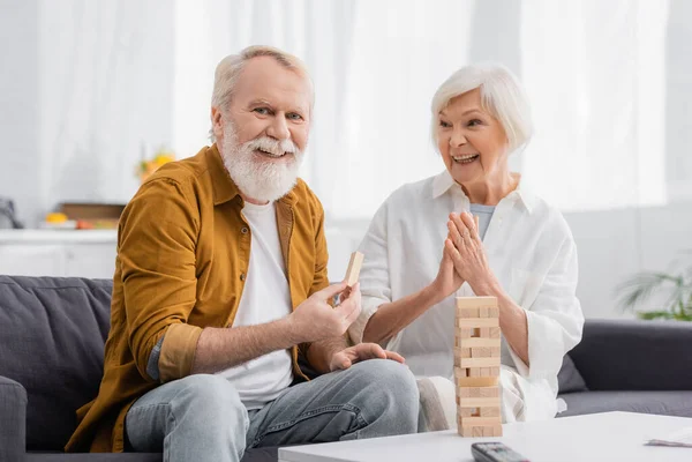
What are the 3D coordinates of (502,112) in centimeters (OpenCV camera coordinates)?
(43, -33, 269)

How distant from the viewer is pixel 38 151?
223 inches

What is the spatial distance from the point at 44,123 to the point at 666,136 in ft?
11.3

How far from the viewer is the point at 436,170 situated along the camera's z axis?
19.9 ft

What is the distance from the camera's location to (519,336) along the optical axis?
251cm

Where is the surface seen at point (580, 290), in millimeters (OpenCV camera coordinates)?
(1270, 321, 5281)

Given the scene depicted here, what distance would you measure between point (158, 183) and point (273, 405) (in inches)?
22.3

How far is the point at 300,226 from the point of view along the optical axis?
2.46 metres

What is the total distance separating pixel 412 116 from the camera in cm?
611

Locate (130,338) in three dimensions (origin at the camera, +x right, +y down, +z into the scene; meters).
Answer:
(-0.46, 0.23, 2.10)

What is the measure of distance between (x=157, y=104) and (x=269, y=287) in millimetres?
3969

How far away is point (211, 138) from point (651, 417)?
4.13 feet

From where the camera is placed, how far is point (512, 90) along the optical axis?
2715 millimetres

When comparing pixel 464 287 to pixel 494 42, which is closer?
pixel 464 287

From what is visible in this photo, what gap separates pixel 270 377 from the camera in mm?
2264

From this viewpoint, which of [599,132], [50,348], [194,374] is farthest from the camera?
[599,132]

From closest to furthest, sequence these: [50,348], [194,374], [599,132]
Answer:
[194,374], [50,348], [599,132]

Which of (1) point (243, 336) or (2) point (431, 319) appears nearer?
(1) point (243, 336)

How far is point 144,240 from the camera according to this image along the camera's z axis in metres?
2.12

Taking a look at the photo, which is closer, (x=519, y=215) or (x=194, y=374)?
(x=194, y=374)

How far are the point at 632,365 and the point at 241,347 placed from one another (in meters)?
1.60

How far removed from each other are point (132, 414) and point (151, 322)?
20 centimetres

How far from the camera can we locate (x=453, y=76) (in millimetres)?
2727
